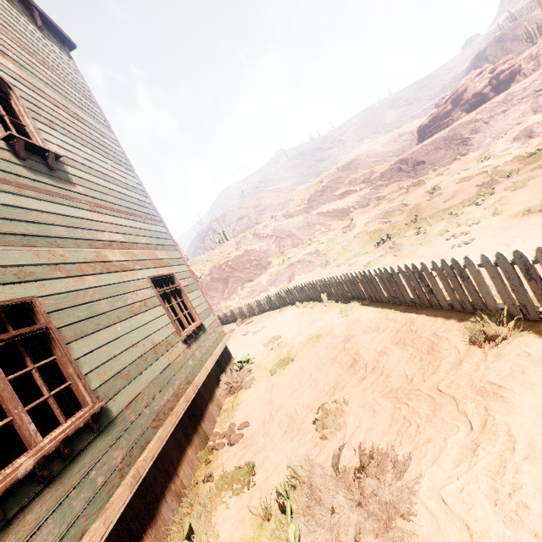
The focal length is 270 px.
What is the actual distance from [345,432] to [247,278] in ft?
77.8

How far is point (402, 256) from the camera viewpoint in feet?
36.2

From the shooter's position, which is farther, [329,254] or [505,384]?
[329,254]

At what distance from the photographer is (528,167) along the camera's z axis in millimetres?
15039

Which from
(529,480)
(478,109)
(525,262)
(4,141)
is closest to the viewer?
(529,480)

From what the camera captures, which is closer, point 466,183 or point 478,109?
point 466,183

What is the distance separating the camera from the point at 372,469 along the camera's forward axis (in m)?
2.46

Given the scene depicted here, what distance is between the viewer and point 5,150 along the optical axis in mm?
3896

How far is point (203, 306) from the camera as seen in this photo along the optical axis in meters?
7.98

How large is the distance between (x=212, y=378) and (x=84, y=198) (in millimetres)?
4684

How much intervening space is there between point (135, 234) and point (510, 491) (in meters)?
6.97

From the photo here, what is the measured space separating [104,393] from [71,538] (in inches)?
52.9

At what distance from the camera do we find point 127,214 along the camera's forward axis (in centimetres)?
639

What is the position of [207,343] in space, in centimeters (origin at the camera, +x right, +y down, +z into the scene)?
(-163, 185, 691)

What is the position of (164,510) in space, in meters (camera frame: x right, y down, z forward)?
(-1.36, 3.07, 3.47)

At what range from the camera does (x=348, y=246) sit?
66.8ft

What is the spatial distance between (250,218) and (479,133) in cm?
4209

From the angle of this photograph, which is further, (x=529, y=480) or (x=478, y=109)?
(x=478, y=109)

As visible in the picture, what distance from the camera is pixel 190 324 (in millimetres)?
6824

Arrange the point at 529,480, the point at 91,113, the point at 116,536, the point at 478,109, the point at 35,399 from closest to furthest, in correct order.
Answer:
the point at 529,480 < the point at 116,536 < the point at 91,113 < the point at 35,399 < the point at 478,109

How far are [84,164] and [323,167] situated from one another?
7497cm

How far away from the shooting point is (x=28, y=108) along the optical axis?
4.90 metres

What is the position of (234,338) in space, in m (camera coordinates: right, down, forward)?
(-1.78, 3.25, 13.09)
